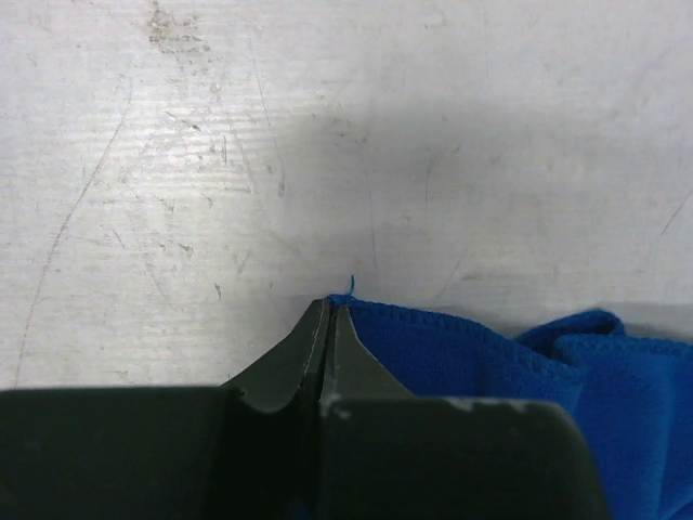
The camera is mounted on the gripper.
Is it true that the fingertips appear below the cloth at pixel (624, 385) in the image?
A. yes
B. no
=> B.
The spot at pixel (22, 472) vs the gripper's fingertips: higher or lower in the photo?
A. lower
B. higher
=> A.
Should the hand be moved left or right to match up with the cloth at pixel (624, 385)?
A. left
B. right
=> B.
